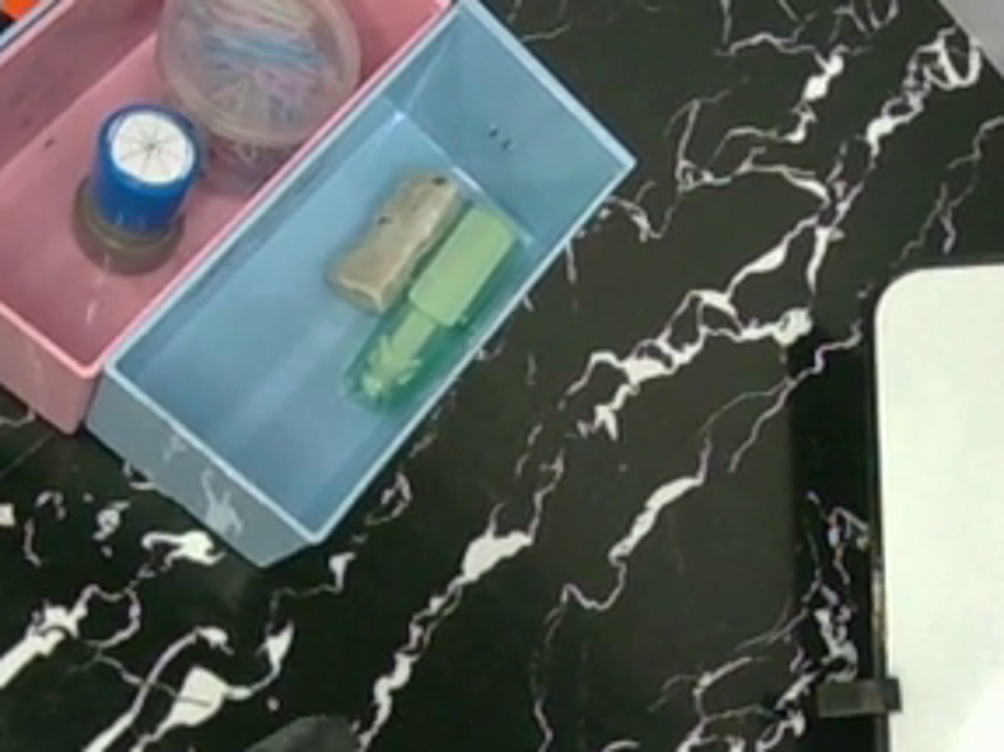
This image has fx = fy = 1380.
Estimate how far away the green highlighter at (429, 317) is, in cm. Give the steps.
True span ≈ 8.2 cm
Endpoints: (370, 399), (501, 218)
Span in the image = √((501 − 370)² + (399 − 218)²) = 223 px
Depth = focal length × true span / span in the image = 1380 × 8.2 / 223 = 50.7 cm
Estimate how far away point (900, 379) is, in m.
0.534
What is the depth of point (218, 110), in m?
0.412
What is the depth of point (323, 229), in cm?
46.9
